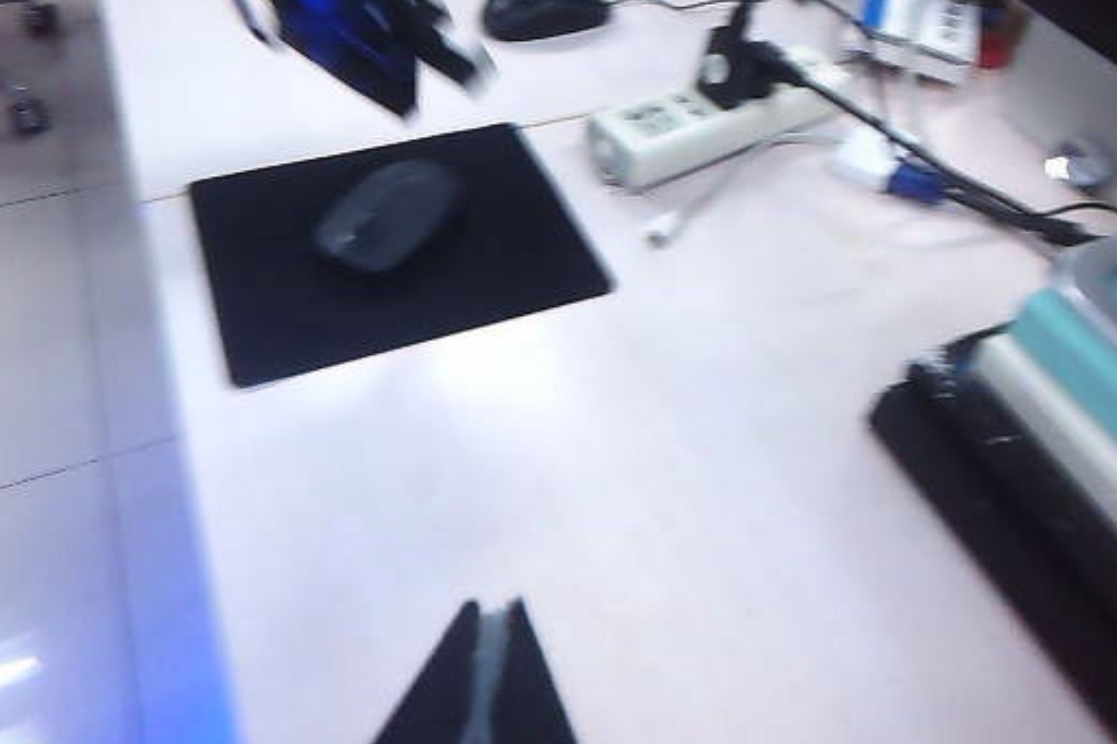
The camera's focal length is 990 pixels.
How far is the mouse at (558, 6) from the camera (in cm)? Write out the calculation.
Physical size ≈ 10.3 cm
Endpoints: (485, 6), (609, 6)
Apparent size = 609 − 485 = 124 px
Depth = focal length × physical size ÷ apparent size = 990 × 10.3 ÷ 124 = 82.2 cm
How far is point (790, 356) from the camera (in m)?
0.555
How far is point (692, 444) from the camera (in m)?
0.506
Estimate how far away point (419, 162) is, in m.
0.605
